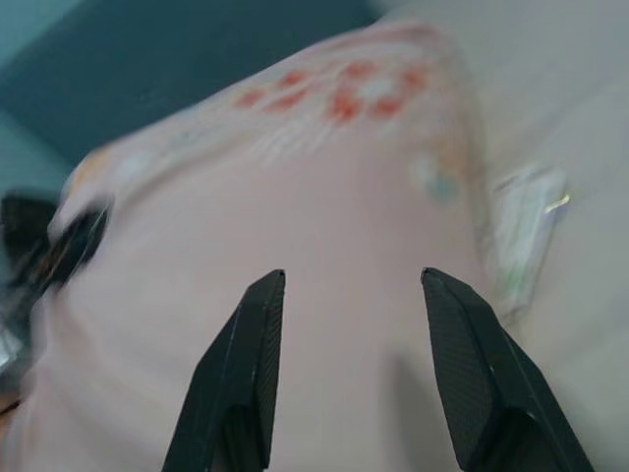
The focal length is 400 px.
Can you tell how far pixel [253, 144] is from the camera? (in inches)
10.5 in
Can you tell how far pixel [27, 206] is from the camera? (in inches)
12.9 in
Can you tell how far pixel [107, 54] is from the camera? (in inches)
34.6 in
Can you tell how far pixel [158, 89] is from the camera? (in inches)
35.8 in
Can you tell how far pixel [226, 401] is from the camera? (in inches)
2.6 in
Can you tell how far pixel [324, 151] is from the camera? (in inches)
9.5 in
